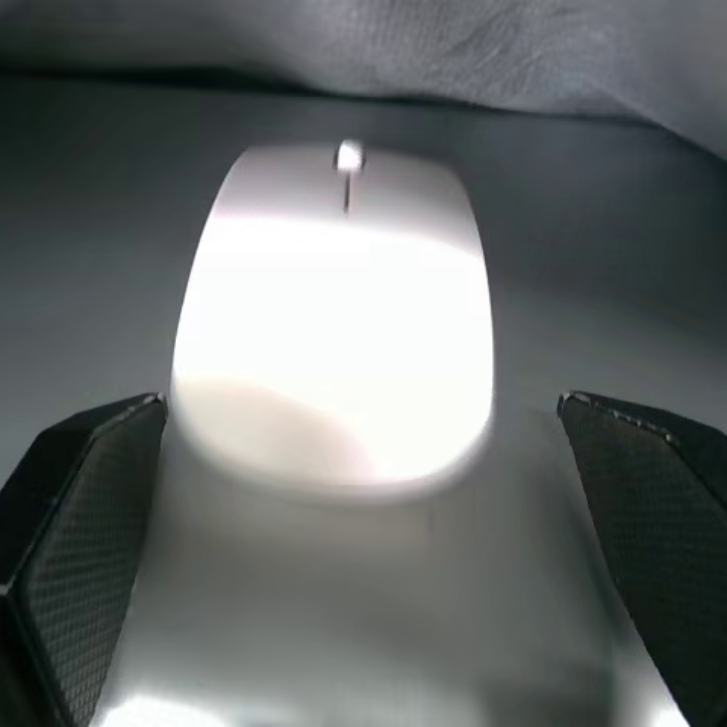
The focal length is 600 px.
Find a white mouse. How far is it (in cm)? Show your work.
Location: (332, 355)
Endpoints: (185, 295), (492, 341)
Size in pixels = √((492 − 185)² + (341 − 295)²) = 310 px
True size ≈ 5.4 cm
Depth = focal length × true size / size in pixels = 600 × 5.4 / 310 = 10.5 cm
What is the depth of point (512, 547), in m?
0.092
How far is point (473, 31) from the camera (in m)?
0.158
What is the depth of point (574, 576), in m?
0.090
